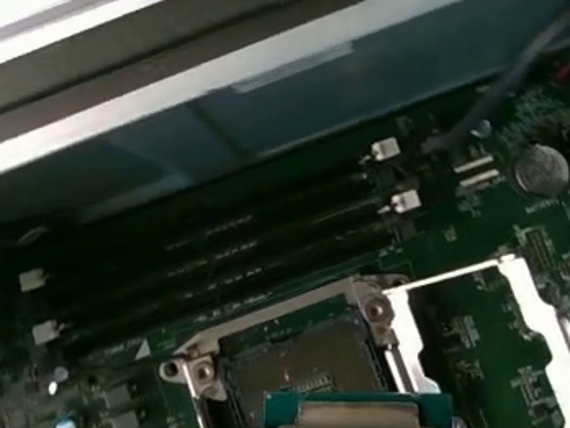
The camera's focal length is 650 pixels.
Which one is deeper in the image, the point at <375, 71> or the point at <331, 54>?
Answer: It's the point at <375, 71>.
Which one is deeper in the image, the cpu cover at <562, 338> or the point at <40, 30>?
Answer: It's the point at <40, 30>.
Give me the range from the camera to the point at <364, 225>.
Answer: Maybe 10.0 inches.
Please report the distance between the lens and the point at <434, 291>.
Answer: Estimated at 10.0 inches.
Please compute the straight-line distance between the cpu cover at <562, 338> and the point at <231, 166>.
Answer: Straight line: 5.1 inches.
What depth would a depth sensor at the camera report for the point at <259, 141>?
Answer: I'd estimate 9.1 inches.
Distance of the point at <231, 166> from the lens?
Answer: The depth is 9.9 inches.
